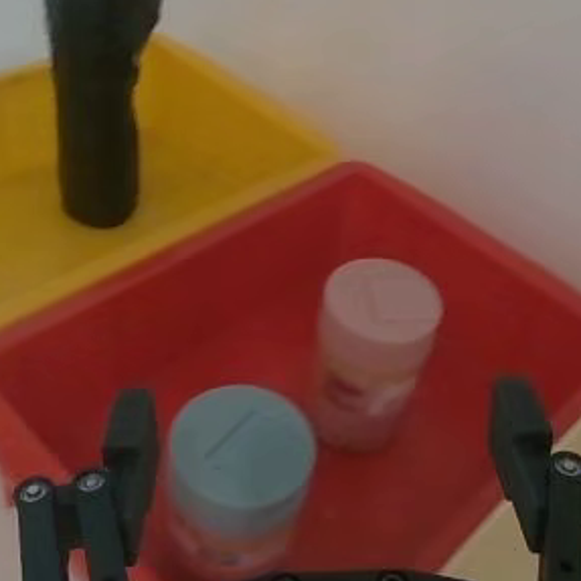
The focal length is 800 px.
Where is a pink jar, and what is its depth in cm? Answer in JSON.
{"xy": [381, 308], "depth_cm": 33.2}
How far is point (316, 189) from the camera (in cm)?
41.4
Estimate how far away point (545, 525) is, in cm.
14.0
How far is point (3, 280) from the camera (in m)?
0.42
